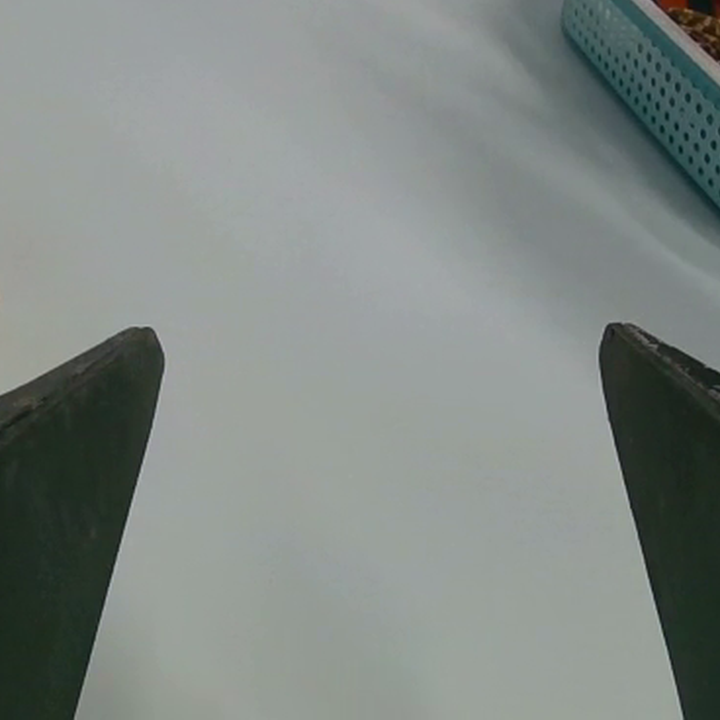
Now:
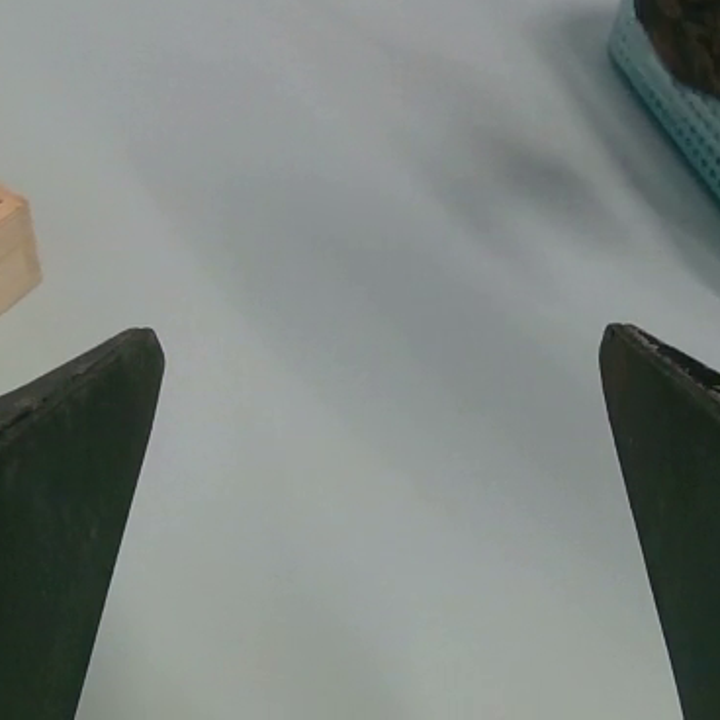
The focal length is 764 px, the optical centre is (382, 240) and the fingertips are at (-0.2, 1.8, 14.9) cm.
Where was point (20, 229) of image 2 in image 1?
out of view
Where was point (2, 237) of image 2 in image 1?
out of view
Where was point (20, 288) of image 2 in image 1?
out of view
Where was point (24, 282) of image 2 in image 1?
out of view
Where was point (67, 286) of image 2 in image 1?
[27, 307]
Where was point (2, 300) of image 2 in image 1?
out of view
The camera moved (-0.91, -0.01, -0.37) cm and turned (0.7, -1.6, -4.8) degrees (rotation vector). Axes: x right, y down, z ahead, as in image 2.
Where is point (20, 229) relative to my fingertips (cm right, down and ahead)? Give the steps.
Match in image 1: out of view, so can't triangulate
Estimated depth ≈ 33.9 cm
Right of the camera ≈ -16.2 cm
Down from the camera ≈ -0.4 cm
From the fingertips = (right, down, depth) - fingertips = (-16.2, -0.4, 33.9) - (-0.2, 1.8, 14.9) = (-16.0, -2.2, 19.0) cm
Between the fingers? no
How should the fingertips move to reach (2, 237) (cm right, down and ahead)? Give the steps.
Match in image 1: out of view, so can't triangulate
Estimated depth ≈ 33.1 cm
Right of the camera = (x - centre x) * depth / focal length = (2 - 382) * 33.1 / 764 = -16.5 cm
Down from the camera = (y - centre y) * depth / focal length = (237 - 240) * 33.1 / 764 = -0.1 cm
From the fingertips = (right, down, depth) - fingertips = (-16.5, -0.1, 33.1) - (-0.2, 1.8, 14.9) = (-16.3, -1.9, 18.2) cm
Between the fingers? no
